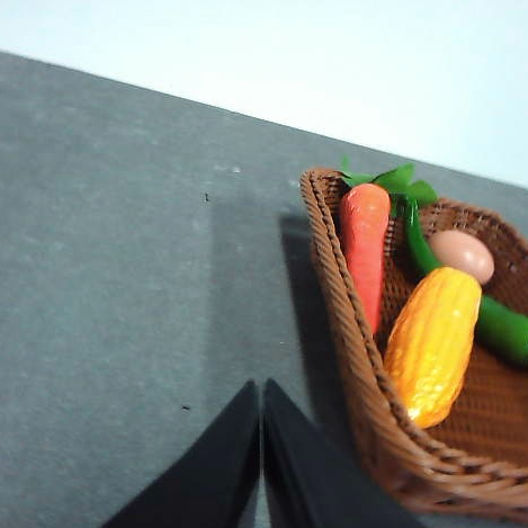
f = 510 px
lateral correction for the corn at (435, 342) = right
the egg at (462, 256) approach depth from the gripper tips (mm) = 289
jaw tips to the carrot at (366, 242) forward along the tool axis (mm) = 249
forward reach from fingertips to the green pepper at (507, 329) (mm) = 208
the corn at (435, 342) ahead of fingertips along the approach axis (mm) = 147
